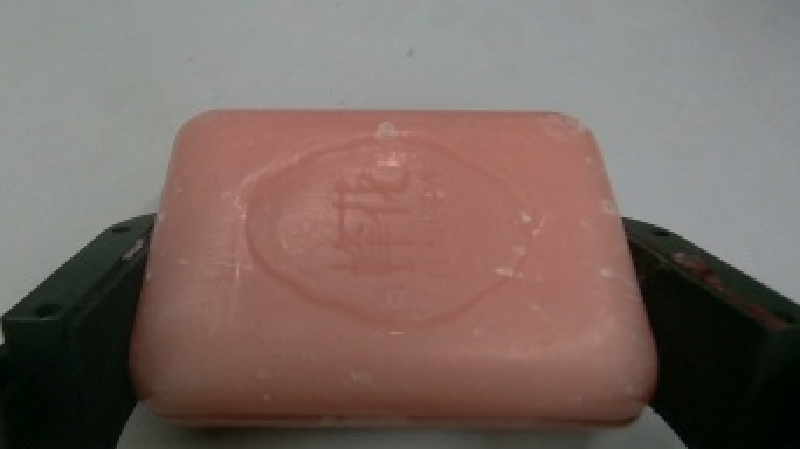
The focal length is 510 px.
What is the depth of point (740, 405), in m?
0.062
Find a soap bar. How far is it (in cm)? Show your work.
Location: (394, 267)
Edge pixels: (149, 266), (633, 270)
Size in pixels = √((633 - 149)² + (270 - 266)²) = 484 px
Real size ≈ 6.7 cm
Depth = focal length · real size / size in pixels = 510 · 6.7 / 484 = 7.1 cm
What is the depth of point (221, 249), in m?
0.069
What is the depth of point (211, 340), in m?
0.064
